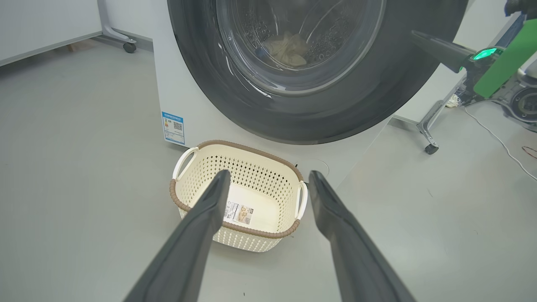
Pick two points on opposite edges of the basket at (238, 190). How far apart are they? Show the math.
Physical span: about 24.6 cm
Edge pixels: (221, 242), (253, 149)
Apparent span = sqrt((253 - 221)^2 + (242 - 149)^2) = 98 px
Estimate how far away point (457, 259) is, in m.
0.630
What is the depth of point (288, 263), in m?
0.506
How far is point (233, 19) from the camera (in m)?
0.437
